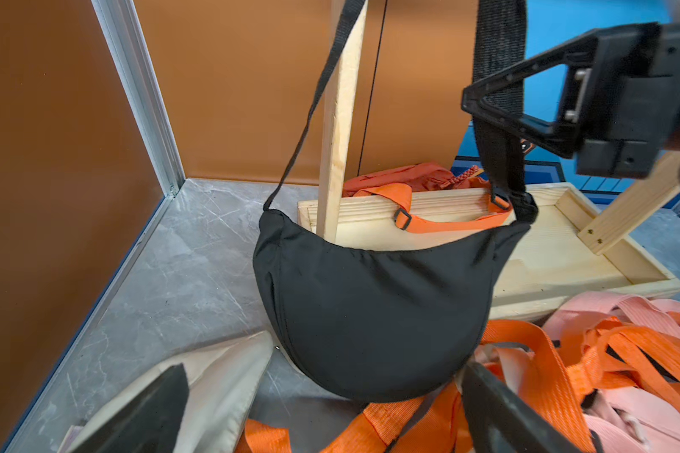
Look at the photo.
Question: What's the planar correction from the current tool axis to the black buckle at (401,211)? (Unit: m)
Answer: Move the gripper 0.131 m to the right and 0.127 m down.

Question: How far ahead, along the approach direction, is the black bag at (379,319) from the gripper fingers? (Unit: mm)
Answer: 158 mm or so.

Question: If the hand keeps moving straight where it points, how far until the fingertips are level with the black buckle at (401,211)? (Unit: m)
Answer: It's 0.388 m.

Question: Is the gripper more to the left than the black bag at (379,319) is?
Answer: Yes.

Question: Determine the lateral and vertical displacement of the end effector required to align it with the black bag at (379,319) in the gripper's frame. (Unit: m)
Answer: The sideways and vertical offset from the gripper's axis to the black bag at (379,319) is 0.055 m to the right and 0.135 m down.

